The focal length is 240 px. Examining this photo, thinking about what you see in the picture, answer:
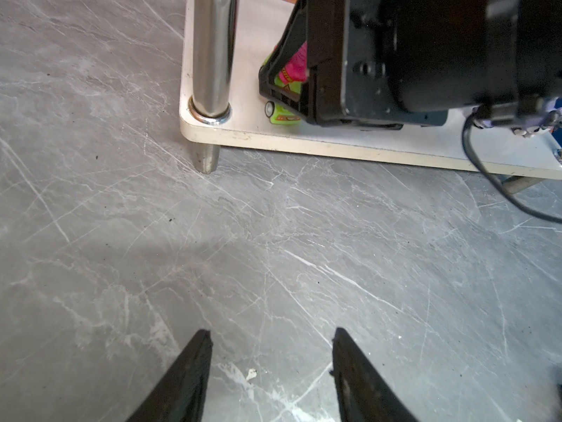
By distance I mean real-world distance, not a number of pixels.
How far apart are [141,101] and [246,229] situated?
16.3cm

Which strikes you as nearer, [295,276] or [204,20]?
[204,20]

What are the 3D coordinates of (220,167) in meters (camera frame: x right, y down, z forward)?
(-0.060, -0.040, 0.230)

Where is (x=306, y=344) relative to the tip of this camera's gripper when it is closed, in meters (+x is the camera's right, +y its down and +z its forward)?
(0.023, 0.049, 0.093)

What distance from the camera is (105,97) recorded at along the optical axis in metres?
0.220

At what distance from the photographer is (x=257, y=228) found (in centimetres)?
21.6

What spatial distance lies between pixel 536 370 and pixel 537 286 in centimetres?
10.4

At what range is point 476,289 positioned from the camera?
0.271 meters

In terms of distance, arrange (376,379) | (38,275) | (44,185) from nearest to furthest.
(376,379) → (38,275) → (44,185)

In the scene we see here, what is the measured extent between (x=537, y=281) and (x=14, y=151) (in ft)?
1.846

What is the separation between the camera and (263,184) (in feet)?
0.782

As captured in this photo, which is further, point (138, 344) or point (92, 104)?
point (92, 104)

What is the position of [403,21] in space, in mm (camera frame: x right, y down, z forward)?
(46, -66, 89)

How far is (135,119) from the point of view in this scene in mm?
221

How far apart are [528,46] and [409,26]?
36 mm

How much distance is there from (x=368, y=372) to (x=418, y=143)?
0.227m

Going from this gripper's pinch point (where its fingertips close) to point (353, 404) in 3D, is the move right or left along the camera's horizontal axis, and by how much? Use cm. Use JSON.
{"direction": "right", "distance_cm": 2.7}

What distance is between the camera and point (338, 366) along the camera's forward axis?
0.292 ft

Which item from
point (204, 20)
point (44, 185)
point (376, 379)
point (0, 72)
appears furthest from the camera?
point (0, 72)

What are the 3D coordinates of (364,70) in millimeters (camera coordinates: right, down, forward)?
(33, -52, 93)

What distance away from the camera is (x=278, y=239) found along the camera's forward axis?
0.218 meters

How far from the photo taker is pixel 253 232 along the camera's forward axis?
21.3cm

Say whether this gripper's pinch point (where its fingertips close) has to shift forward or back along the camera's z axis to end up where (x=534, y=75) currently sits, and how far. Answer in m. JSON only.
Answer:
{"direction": "back", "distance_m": 0.023}

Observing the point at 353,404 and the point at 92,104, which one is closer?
the point at 353,404

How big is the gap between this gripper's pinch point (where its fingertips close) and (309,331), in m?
0.109

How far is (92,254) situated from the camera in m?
0.166

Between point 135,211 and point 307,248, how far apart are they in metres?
0.151
